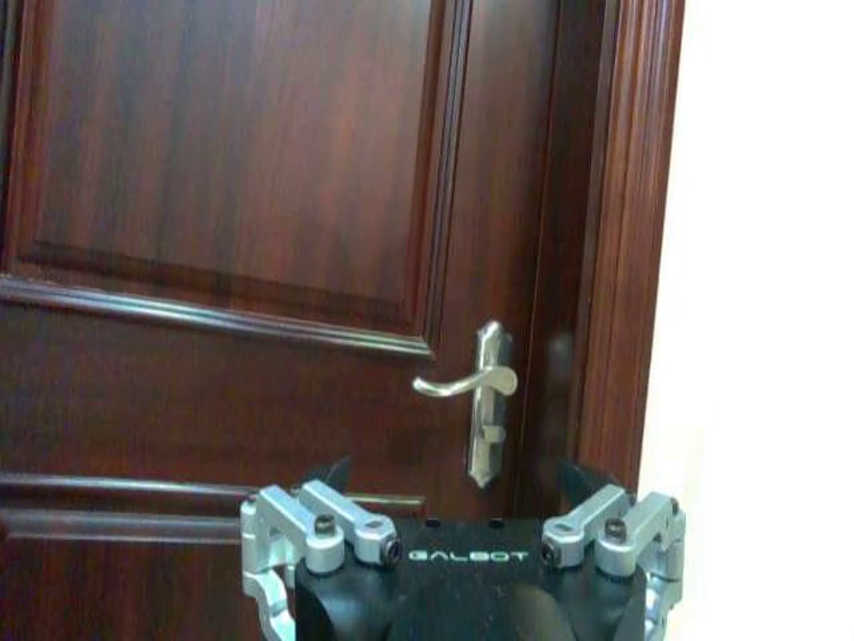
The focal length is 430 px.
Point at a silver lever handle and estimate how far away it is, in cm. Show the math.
Location: (497, 377)
Edge pixels: (412, 383), (516, 380)
Apparent size = √((516 - 412)² + (383 - 380)²) = 104 px
Actual size ≈ 11.9 cm
Distance = focal length · actual size / apparent size = 430 · 11.9 / 104 = 49.2 cm
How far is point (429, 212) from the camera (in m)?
0.511
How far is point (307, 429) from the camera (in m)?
0.484
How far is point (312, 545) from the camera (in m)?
0.127
